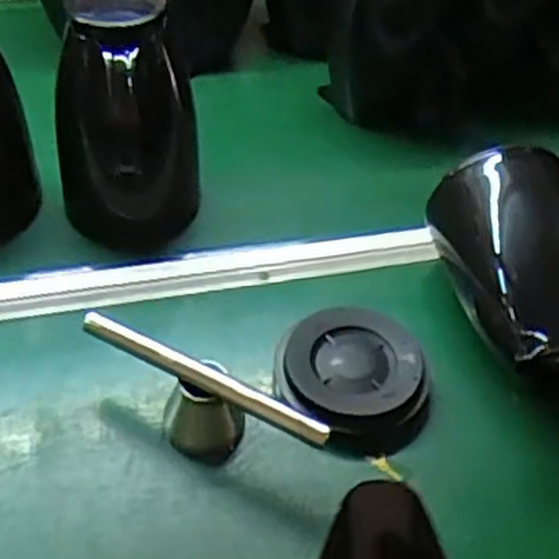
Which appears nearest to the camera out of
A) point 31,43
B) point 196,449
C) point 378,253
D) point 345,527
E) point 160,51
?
point 345,527

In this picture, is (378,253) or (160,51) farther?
(378,253)

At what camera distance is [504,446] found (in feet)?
2.146

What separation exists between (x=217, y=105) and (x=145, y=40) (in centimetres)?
26.6

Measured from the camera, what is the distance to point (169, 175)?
81.9cm

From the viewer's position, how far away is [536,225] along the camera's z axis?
0.765 m

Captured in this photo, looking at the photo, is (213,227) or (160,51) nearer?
(160,51)

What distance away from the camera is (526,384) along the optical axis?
26.66 inches

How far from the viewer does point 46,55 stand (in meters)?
1.101

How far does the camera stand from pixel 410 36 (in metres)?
0.870

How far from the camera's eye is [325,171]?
3.011 ft

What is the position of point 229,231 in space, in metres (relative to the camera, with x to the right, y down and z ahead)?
(-0.050, -0.049, 0.865)

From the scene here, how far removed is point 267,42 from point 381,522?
2.958 ft

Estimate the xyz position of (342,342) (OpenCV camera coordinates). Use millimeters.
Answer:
(52, 52, 699)

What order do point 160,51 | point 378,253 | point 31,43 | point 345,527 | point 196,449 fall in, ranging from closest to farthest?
point 345,527 < point 196,449 < point 160,51 < point 378,253 < point 31,43

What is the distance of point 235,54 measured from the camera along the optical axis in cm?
101.5

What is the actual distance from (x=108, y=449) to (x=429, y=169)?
1.513 ft

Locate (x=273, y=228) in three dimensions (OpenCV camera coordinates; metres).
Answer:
(-0.006, -0.053, 0.882)

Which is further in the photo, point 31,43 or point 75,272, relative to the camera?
point 31,43

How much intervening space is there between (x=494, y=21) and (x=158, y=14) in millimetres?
404

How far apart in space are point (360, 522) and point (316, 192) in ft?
2.261

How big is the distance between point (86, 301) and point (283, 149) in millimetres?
299

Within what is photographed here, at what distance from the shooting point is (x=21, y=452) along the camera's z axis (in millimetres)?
636
